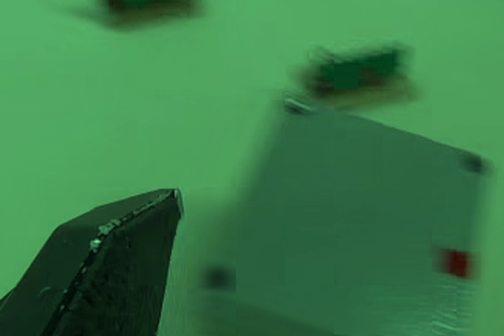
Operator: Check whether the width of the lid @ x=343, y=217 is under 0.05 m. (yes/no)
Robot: No.
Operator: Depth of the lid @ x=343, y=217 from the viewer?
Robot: About 0.176 m.
